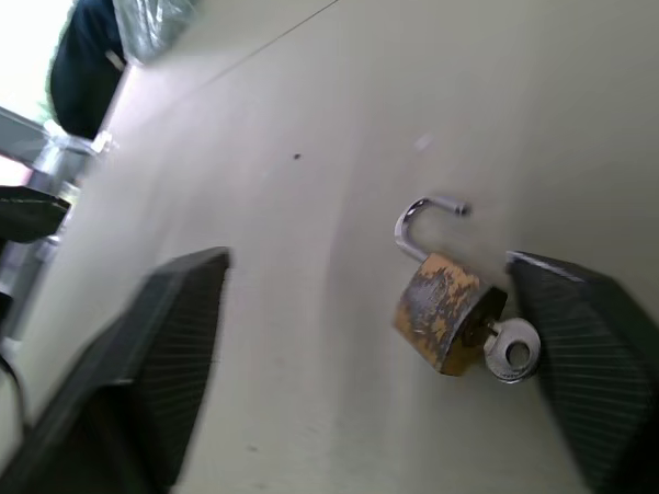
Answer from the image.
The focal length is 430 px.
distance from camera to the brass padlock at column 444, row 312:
9.6 centimeters
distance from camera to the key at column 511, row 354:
9.0 centimeters
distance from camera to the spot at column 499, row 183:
11.1 centimeters
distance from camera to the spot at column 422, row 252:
11.9 centimeters
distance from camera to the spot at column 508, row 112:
11.6 centimeters
